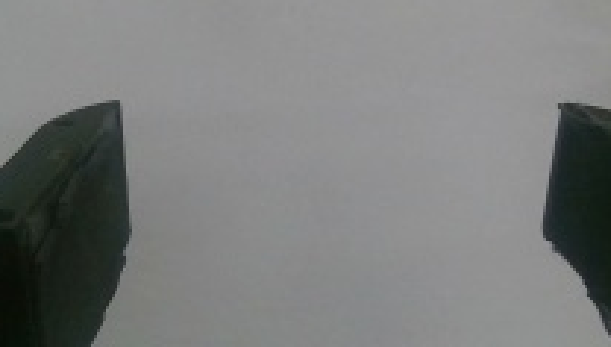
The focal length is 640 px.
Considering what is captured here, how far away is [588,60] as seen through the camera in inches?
10.77

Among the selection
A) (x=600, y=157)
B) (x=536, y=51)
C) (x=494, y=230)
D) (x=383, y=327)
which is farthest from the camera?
(x=536, y=51)

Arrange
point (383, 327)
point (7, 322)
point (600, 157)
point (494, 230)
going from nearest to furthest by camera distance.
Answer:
1. point (7, 322)
2. point (600, 157)
3. point (383, 327)
4. point (494, 230)

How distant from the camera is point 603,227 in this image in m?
0.092

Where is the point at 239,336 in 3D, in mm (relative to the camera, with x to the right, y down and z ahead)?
(-18, 42, 169)

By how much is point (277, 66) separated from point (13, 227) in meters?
0.174

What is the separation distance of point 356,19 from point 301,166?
82 millimetres

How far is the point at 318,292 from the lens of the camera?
0.181m

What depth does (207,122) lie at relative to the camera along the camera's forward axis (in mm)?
210

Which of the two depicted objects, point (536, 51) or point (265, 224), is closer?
point (265, 224)

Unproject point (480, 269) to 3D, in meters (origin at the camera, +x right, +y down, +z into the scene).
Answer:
(0.053, 0.029, 0.198)

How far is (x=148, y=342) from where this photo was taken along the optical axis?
0.534 feet

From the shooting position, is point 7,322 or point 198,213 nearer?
point 7,322

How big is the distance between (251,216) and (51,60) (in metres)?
0.088

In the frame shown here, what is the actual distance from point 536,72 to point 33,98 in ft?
0.629

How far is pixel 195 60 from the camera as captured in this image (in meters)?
0.225

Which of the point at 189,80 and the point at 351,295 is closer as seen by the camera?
the point at 351,295

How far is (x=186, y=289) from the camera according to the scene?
0.173 m

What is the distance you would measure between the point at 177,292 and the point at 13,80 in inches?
3.62

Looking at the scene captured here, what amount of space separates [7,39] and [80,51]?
2.5cm

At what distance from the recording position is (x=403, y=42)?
255 mm

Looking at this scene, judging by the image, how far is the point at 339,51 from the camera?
9.60 inches

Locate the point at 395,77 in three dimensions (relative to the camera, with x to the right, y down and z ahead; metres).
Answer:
(0.033, -0.036, 0.241)
